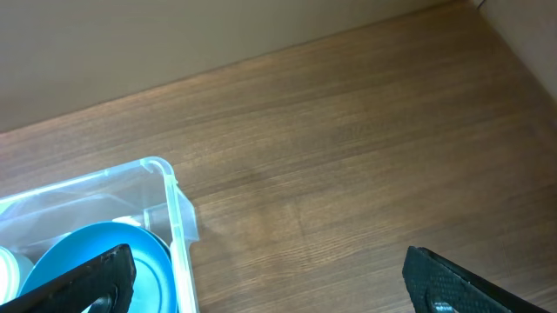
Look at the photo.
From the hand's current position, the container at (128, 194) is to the left.
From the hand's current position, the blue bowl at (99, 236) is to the left.
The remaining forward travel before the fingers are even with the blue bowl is 9 inches.
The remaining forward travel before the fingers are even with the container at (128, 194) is 10 inches.
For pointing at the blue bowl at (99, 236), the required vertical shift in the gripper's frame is down.
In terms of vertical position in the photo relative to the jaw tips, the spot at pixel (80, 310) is further down.
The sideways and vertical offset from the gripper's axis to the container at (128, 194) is 8 inches to the left and 5 inches down.
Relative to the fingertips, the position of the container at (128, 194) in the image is higher.
